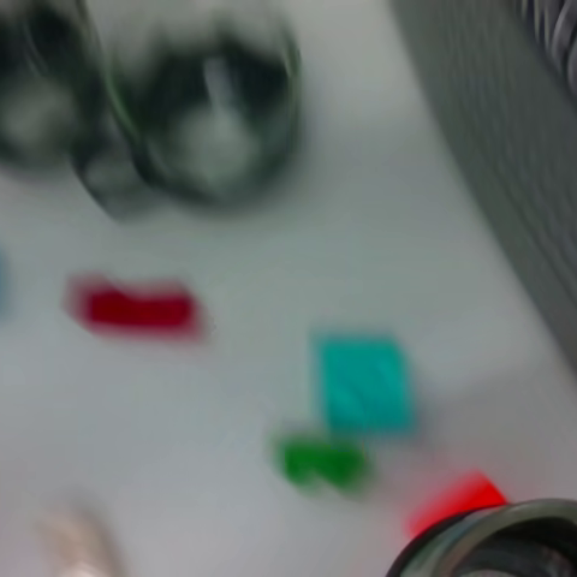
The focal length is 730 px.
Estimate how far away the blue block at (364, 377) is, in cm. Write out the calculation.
Real span: about 3.6 cm
Endpoints: (364, 338), (364, 432)
Span in the image = 432 - 338 = 94 px
Depth = focal length * real span / span in the image = 730 * 3.6 / 94 = 28.0 cm
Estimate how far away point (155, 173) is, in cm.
31.5
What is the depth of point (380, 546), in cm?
26.0
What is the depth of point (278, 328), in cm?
29.3
